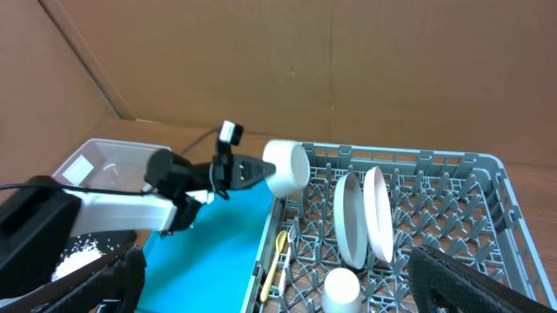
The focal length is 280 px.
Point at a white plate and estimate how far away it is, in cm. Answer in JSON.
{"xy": [351, 246], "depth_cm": 51.8}
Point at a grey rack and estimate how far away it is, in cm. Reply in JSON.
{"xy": [457, 214], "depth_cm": 63.6}
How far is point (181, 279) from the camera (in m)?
0.636
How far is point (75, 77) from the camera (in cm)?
101.4
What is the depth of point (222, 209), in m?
0.751
